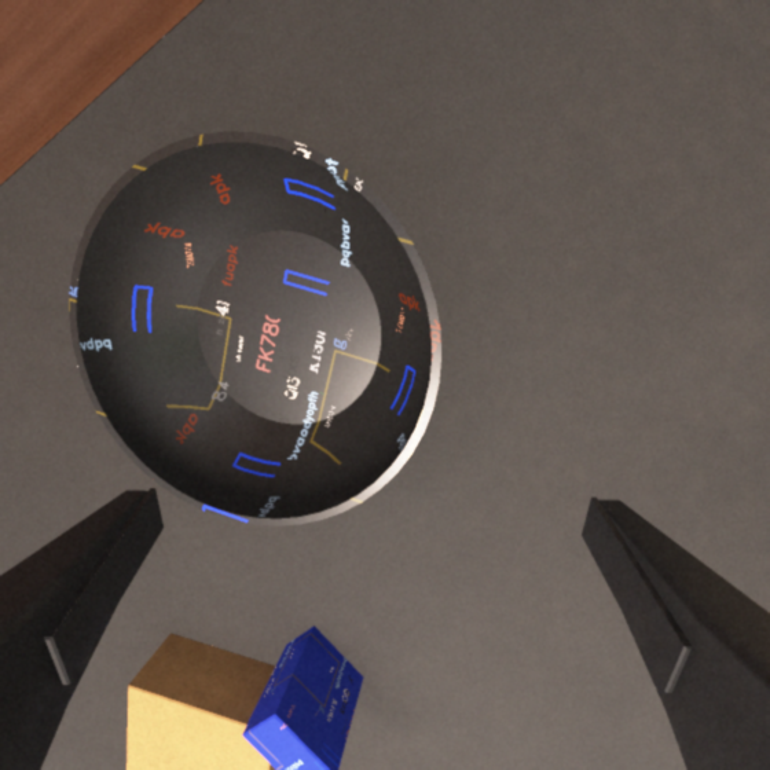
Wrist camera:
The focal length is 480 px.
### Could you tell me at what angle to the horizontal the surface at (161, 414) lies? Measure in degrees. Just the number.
58

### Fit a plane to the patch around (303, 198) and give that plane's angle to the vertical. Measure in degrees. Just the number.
41

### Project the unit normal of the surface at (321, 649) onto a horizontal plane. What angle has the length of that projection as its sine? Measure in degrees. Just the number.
90

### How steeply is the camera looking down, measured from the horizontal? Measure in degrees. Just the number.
71

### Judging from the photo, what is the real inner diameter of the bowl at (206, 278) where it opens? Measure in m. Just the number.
0.147

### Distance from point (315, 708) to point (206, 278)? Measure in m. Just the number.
0.223

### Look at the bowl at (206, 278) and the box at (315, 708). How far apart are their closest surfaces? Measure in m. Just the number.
0.097

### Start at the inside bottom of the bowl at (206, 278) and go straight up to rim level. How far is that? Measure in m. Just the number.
0.044

